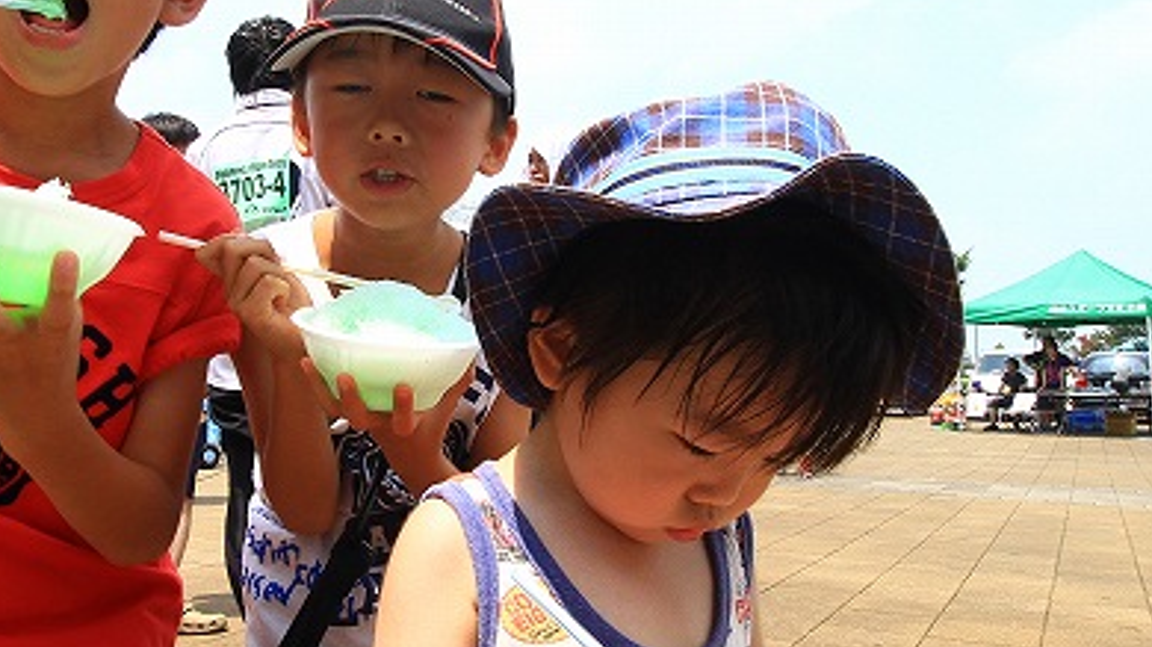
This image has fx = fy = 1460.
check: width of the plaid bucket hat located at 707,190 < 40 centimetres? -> yes
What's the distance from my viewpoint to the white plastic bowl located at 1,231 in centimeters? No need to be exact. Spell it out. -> seventy-seven centimetres
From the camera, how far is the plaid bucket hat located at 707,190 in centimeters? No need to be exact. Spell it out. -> eighty-one centimetres
